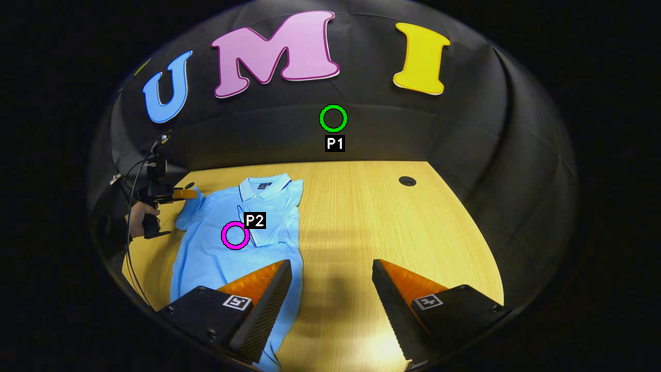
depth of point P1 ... 438 mm
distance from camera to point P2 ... 325 mm
